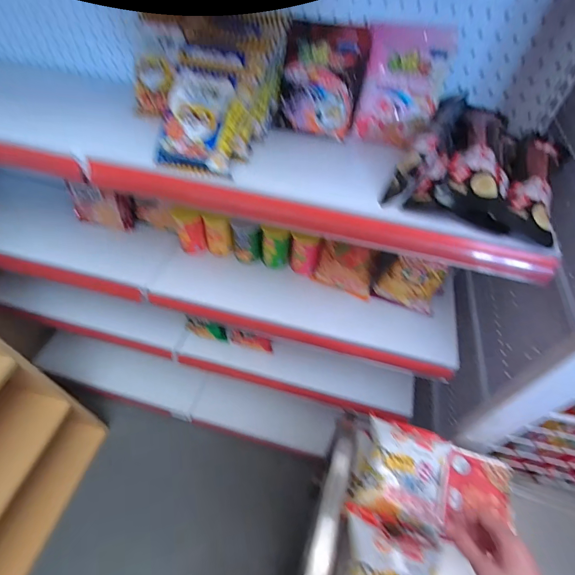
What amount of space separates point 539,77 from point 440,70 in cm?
16.1

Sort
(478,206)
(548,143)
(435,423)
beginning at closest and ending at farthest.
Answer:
(478,206)
(548,143)
(435,423)

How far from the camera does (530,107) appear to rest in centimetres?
58.5

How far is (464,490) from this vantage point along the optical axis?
61.8cm

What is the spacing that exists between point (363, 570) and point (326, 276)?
0.536 metres

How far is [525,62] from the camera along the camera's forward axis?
548mm

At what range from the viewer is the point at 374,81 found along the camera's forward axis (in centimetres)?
57.5

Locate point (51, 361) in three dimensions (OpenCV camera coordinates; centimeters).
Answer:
(-89.5, 28.1, 131.7)

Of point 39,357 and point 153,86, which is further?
point 39,357

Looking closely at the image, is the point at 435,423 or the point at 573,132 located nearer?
the point at 573,132

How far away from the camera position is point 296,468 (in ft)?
4.431

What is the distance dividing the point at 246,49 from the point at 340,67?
0.500 feet

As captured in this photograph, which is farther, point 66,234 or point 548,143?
point 66,234

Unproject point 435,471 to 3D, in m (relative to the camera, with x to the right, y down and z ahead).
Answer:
(0.267, 0.331, 0.617)

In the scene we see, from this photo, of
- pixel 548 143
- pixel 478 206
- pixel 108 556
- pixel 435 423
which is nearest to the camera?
pixel 478 206

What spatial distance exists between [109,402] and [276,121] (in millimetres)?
1309

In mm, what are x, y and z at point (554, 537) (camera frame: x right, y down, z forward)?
(571, 534, 727)

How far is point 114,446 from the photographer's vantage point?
1.379 meters

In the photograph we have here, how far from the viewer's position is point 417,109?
57.3 centimetres

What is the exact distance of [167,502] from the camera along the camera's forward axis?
1.333 meters

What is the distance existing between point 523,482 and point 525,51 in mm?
850

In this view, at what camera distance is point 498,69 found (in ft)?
1.840

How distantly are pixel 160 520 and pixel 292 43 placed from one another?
156.9cm
